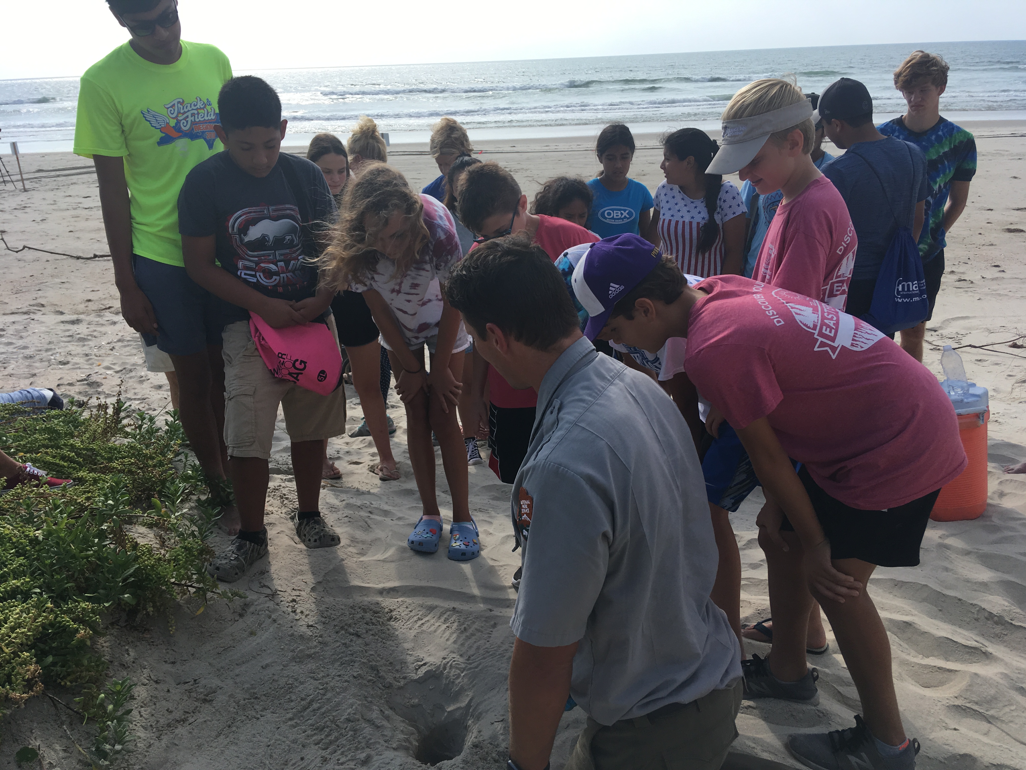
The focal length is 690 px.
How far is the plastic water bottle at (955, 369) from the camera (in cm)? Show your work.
Edges: (944, 345), (960, 401)
Actual span ≈ 31.1 cm
Span in pixels = sqrt((960 - 944)^2 + (401 - 345)^2) = 58 px
Depth = focal length * actual span / span in pixels = 690 * 31.1 / 58 = 370.0 cm
